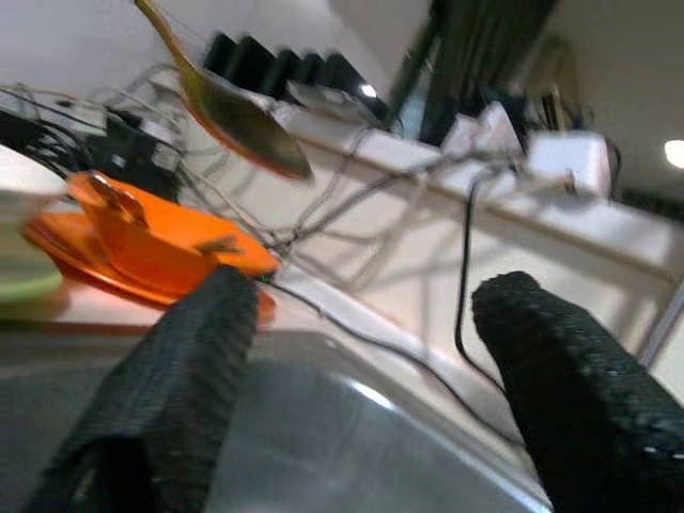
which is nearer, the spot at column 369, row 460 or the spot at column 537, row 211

The spot at column 369, row 460

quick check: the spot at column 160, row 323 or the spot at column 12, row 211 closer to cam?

The spot at column 160, row 323

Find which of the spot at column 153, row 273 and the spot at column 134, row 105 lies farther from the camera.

The spot at column 134, row 105

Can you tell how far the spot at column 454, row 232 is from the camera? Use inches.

19.7 inches

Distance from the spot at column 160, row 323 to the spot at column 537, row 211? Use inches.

16.7 inches

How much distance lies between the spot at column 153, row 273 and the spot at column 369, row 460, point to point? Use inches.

9.2 inches

